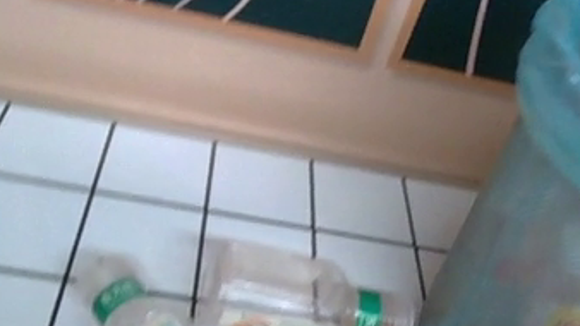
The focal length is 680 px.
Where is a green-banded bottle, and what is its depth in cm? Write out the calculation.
Position in the image: (292, 309)
Edge pixels: (203, 280), (413, 324)
Size in pixels = sqrt((413 - 203)^2 + (324 - 280)^2) = 215 px
Actual size: about 16.4 cm
Depth = focal length * actual size / size in pixels = 680 * 16.4 / 215 = 51.9 cm
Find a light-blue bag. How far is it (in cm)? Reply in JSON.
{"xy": [579, 148], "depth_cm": 32.5}
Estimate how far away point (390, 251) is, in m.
0.631
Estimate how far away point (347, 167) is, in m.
0.706
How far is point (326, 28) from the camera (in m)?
0.645
